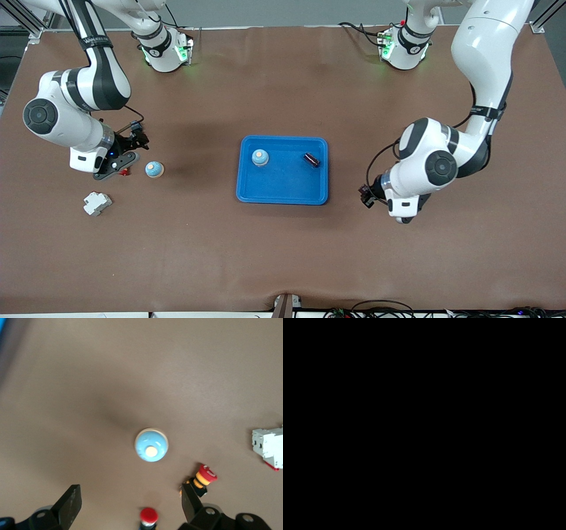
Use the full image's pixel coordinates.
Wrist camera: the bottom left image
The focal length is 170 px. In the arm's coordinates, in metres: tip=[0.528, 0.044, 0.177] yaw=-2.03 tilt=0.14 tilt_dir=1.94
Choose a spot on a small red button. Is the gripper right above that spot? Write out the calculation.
Small red button: at (148, 515)
Going straight down, the gripper lands at: (143, 440)
Error right in the picture ≈ 0.007 m
Error up in the picture ≈ -0.172 m
Picture right, in the arm's axes = (cos(yaw), sin(yaw)) = (cos(-2.03), sin(-2.03)) = (-0.443, -0.896)
Picture up, in the arm's axes = (-sin(yaw), cos(yaw)) = (0.896, -0.443)
Move = error right * picture right + error up * picture up = 0.007 * (-0.443, -0.896) + (-0.172) * (0.896, -0.443) = (-0.157, 0.070) m
Goal = tip + move = (0.528, 0.044) + (-0.157, 0.070) = (0.371, 0.114) m
Length of the move = sqrt((-0.157)^2 + 0.070^2) = 0.172 m
Lined up (within 0.02 m)? 0.172 >= 0.02, so no
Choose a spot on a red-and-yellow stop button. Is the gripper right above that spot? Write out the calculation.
Red-and-yellow stop button: at (204, 475)
Going straight down, the gripper lands at: (143, 440)
Error right in the picture ≈ 0.112 m
Error up in the picture ≈ -0.071 m
Picture right, in the arm's axes = (cos(yaw), sin(yaw)) = (cos(-2.03), sin(-2.03)) = (-0.443, -0.896)
Picture up, in the arm's axes = (-sin(yaw), cos(yaw)) = (0.896, -0.443)
Move = error right * picture right + error up * picture up = 0.112 * (-0.443, -0.896) + (-0.071) * (0.896, -0.443) = (-0.113, -0.069) m
Goal = tip + move = (0.528, 0.044) + (-0.113, -0.069) = (0.415, -0.025) m
Length of the move = sqrt((-0.113)^2 + (-0.069)^2) = 0.132 m
Lined up (within 0.02 m)? 0.132 >= 0.02, so no
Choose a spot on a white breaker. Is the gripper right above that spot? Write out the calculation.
White breaker: at (269, 446)
Going straight down, the gripper lands at: (143, 440)
Error right in the picture ≈ 0.215 m
Error up in the picture ≈ -0.010 m
Picture right, in the arm's axes = (cos(yaw), sin(yaw)) = (cos(-2.03), sin(-2.03)) = (-0.443, -0.896)
Picture up, in the arm's axes = (-sin(yaw), cos(yaw)) = (0.896, -0.443)
Move = error right * picture right + error up * picture up = 0.215 * (-0.443, -0.896) + (-0.010) * (0.896, -0.443) = (-0.104, -0.188) m
Goal = tip + move = (0.528, 0.044) + (-0.104, -0.188) = (0.424, -0.144) m
Length of the move = sqrt((-0.104)^2 + (-0.188)^2) = 0.215 m
Lined up (within 0.02 m)? 0.215 >= 0.02, so no
